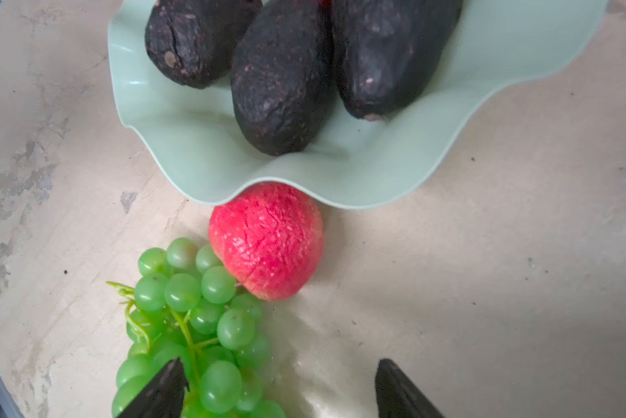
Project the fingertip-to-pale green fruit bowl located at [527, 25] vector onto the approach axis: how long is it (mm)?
62 millimetres
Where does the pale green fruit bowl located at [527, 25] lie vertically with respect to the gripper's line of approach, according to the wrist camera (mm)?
up by 103 millimetres
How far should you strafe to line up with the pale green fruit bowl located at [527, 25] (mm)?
right by 96 millimetres
